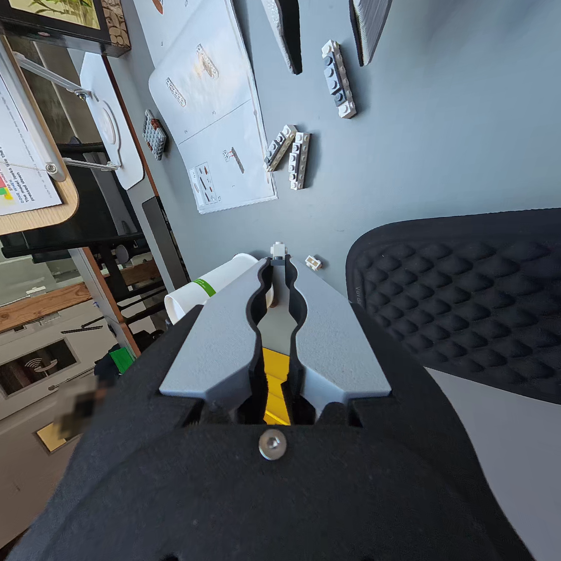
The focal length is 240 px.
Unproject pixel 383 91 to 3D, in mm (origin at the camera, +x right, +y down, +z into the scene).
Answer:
(72, -134, 166)

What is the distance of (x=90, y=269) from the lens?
143.8 cm

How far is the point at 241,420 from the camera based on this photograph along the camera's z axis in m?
0.21

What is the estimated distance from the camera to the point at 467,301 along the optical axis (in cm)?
16.6

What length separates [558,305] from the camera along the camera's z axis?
0.14 m

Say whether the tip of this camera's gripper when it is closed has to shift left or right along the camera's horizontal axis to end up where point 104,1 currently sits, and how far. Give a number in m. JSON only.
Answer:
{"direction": "left", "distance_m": 0.227}

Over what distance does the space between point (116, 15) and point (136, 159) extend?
19.8cm

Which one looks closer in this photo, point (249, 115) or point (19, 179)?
point (249, 115)

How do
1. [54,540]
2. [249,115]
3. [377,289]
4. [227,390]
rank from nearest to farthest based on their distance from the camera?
[54,540] < [227,390] < [377,289] < [249,115]

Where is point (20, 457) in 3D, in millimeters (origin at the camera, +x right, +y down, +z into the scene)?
(-3656, 2489, 3311)

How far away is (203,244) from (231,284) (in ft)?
1.12

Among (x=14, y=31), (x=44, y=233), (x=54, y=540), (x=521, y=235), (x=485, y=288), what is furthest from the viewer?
(x=44, y=233)

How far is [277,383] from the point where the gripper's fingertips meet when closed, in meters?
0.21

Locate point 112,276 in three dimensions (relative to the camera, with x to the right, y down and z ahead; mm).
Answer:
(-1077, -25, 1513)

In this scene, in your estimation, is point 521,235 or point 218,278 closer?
point 521,235

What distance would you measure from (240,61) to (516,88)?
22.2 cm

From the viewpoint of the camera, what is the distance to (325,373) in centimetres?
6.9

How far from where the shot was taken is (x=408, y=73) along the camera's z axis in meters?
0.15

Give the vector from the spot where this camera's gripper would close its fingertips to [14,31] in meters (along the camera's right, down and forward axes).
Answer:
(-0.320, -0.286, 0.131)

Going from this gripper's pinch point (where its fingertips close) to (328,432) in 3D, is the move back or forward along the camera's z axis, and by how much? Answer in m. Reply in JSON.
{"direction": "back", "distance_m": 0.101}

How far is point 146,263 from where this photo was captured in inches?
101.79

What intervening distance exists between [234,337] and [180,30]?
0.36 metres

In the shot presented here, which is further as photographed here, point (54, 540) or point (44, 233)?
point (44, 233)

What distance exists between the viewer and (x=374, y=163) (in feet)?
0.62

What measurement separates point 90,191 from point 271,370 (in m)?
1.29

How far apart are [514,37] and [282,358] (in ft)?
1.20

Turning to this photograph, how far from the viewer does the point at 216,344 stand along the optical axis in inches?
3.08
